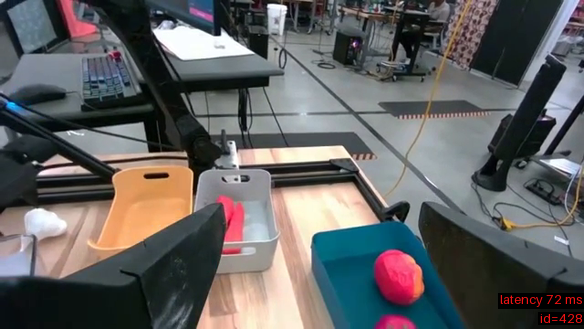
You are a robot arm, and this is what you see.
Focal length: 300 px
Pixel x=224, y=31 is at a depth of 1.3 meters.
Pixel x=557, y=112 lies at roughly 3.8 meters from the camera.
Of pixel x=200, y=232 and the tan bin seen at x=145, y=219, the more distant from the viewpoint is the tan bin seen at x=145, y=219.
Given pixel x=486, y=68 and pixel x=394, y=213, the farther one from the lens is pixel x=486, y=68.
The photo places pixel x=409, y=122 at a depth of 3.5 meters.
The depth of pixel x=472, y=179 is 2.6 meters.
